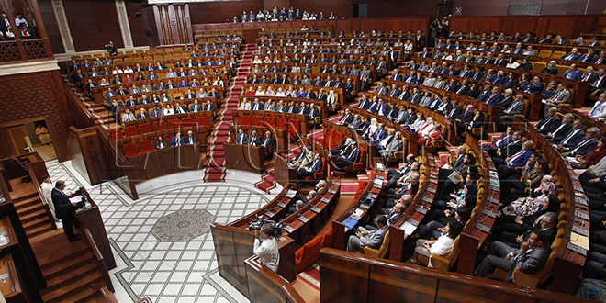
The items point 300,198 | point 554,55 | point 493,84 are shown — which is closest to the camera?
point 300,198

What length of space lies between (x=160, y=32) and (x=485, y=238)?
15.7m

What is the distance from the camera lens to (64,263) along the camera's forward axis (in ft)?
14.3

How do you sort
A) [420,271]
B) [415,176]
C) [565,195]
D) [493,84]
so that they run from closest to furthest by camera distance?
[420,271] → [565,195] → [415,176] → [493,84]

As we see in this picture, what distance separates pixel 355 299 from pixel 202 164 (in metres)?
5.64

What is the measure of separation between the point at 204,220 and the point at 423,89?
5.36m

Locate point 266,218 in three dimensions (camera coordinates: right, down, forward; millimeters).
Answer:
(-476, 874, 4312)

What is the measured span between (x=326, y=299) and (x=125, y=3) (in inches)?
610

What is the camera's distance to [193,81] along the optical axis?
394 inches

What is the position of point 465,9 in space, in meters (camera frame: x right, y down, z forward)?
(5.82, -5.06, 11.72)

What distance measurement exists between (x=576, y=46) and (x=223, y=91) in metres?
9.14

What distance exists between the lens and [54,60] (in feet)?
26.7

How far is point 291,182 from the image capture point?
5859 mm

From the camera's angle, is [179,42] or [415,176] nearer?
[415,176]

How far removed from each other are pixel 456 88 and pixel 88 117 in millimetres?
8519

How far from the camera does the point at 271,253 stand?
119 inches

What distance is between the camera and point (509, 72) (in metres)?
6.88

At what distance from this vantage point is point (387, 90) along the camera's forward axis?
8047mm

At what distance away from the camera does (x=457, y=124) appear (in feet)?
18.4

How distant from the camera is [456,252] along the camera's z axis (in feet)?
9.16

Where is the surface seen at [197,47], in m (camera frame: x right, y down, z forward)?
(-4.37, -4.33, 13.65)

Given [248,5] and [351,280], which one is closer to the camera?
[351,280]
